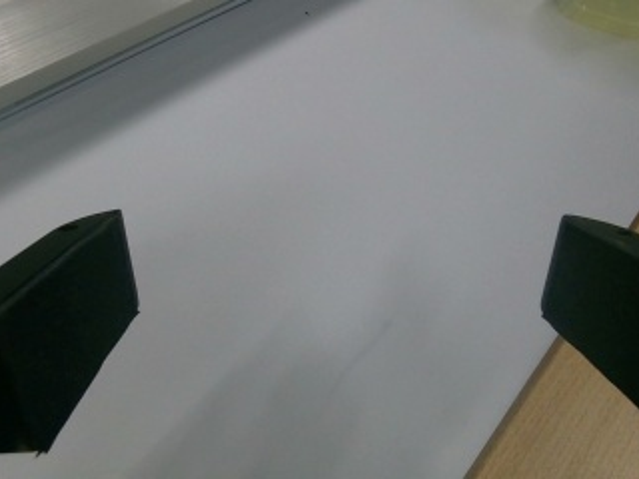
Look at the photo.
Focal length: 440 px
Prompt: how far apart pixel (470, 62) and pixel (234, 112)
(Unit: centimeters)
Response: 13.6 centimeters.

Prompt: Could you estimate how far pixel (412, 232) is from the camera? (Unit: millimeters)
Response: 175 millimeters.

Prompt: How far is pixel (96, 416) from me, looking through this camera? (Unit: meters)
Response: 0.129 meters.

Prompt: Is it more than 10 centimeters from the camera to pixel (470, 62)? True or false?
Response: True.

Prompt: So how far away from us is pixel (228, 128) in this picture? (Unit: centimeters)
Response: 20.3 centimeters.

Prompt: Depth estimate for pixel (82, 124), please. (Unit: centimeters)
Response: 20.0 centimeters.

